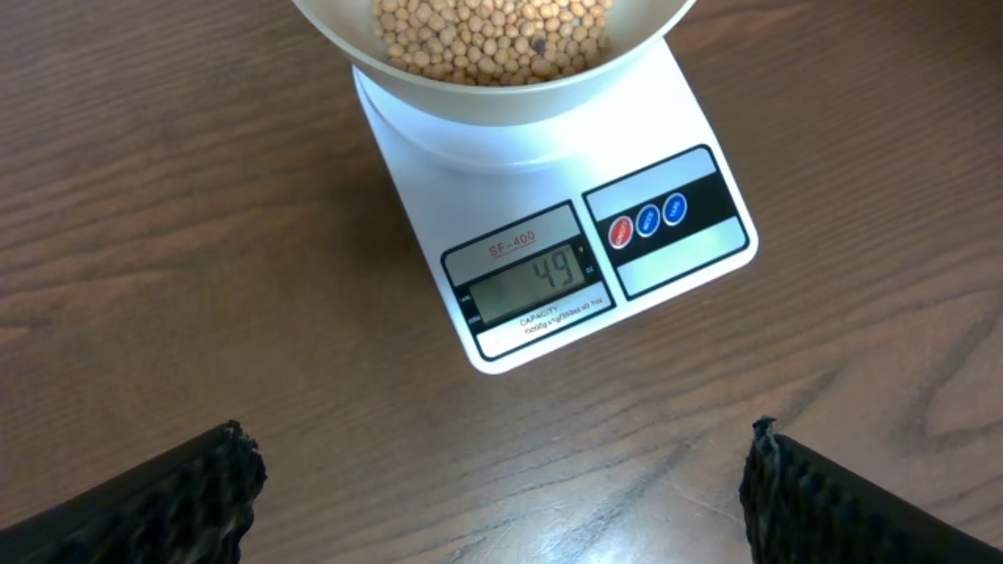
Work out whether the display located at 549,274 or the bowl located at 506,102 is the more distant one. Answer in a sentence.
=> Between the display located at 549,274 and the bowl located at 506,102, the object deeper in the scene is the display.
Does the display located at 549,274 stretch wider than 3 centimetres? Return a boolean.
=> false
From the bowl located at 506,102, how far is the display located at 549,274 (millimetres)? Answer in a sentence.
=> The actual distance between the bowl located at 506,102 and the display located at 549,274 is close to 93 millimetres.
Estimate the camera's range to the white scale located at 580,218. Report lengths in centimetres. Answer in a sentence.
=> The distance from the camera to the white scale located at 580,218 is 24.3 centimetres.
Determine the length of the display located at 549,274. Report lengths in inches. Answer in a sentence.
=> Taking its longest dimension, the display located at 549,274 measures about 2.0 inches.
